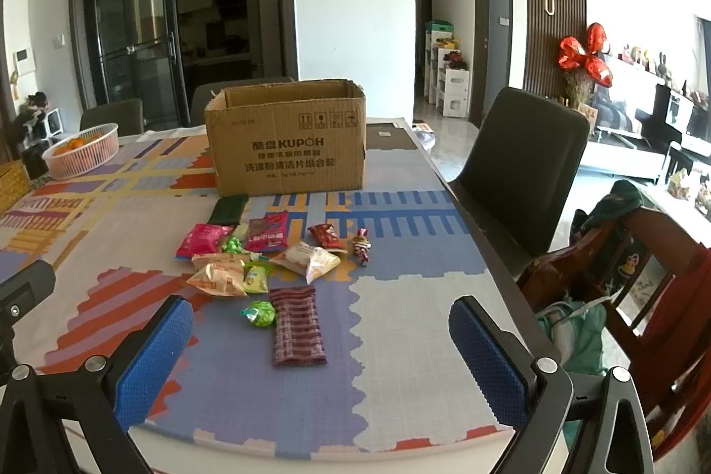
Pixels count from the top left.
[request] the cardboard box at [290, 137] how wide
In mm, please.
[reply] My estimate is 229 millimeters.
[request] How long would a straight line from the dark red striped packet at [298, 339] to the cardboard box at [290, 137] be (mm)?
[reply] I get 281 millimeters.
